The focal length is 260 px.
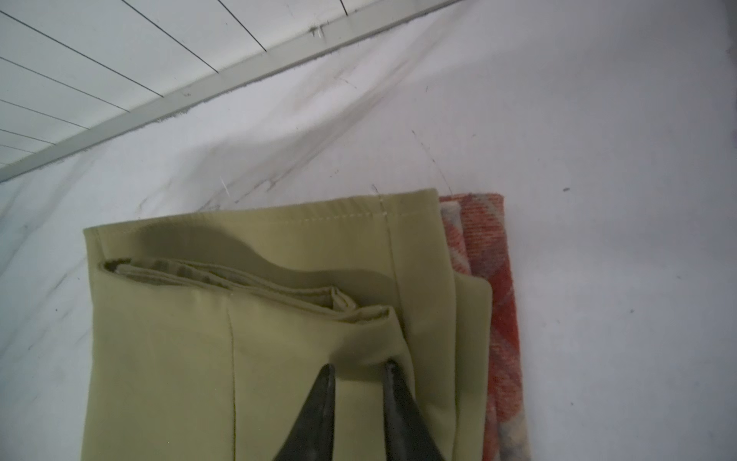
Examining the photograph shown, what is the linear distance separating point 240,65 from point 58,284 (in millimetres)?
297

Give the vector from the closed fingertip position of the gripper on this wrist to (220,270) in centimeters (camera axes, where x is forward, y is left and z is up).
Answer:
(2.6, 6.6, 3.3)

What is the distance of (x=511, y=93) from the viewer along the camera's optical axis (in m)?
0.14

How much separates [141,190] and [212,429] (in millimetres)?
221

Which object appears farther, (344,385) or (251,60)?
(251,60)

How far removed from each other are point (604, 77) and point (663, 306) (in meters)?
0.10

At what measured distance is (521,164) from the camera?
13.8 cm

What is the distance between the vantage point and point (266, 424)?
0.368ft

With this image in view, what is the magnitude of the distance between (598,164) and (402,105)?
107 mm

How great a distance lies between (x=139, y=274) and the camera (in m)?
0.13

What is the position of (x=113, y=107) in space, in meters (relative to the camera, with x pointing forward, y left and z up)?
(0.265, 0.254, 0.118)

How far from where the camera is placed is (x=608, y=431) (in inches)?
4.62

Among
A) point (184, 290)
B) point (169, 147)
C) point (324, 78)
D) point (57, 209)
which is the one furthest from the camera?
point (57, 209)

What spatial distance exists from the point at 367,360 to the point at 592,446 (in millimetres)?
121

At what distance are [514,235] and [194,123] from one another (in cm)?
26.0

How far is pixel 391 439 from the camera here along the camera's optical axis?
0.221 ft

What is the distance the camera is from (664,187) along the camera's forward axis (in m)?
0.12

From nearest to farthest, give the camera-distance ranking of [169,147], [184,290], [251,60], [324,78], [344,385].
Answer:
[344,385], [184,290], [324,78], [251,60], [169,147]

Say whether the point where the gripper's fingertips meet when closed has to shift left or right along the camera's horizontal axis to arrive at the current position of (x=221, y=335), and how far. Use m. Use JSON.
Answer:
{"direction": "left", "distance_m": 0.061}

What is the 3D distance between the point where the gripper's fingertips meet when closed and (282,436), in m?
0.05

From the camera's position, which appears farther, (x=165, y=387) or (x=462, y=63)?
(x=462, y=63)

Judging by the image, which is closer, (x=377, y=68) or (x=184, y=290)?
(x=184, y=290)

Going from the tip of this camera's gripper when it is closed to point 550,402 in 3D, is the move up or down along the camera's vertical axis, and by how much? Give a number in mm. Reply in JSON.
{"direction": "down", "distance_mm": 27}

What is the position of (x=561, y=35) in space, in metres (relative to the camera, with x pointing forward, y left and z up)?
(0.137, -0.107, 0.096)

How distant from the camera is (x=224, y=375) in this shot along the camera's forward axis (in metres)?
0.12

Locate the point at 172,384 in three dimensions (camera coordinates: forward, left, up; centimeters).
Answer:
(12.5, 9.1, -7.0)

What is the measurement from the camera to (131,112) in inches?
10.14
